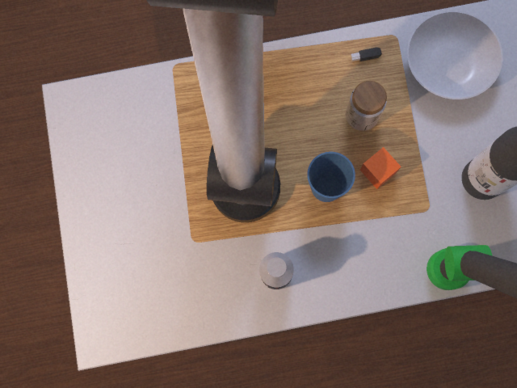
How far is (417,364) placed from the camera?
164.5cm

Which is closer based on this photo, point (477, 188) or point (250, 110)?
point (250, 110)

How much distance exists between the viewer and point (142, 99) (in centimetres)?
117.0

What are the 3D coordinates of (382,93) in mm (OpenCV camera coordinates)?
(206, -167, 1056)

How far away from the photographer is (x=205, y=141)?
1.150 m

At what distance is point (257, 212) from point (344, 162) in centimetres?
17.1

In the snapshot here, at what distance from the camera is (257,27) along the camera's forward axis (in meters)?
0.581

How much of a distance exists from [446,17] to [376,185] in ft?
1.109

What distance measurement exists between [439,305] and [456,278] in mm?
761

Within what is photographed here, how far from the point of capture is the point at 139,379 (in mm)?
1655

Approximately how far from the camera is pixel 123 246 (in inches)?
43.93

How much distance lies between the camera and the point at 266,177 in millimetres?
973

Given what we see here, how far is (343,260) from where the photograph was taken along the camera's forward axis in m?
1.101

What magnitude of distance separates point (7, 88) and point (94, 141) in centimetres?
82.2

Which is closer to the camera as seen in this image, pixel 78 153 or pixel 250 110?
pixel 250 110

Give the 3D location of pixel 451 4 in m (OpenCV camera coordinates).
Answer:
(0.561, -0.551, 1.846)

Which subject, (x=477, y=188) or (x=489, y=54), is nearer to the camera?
(x=477, y=188)
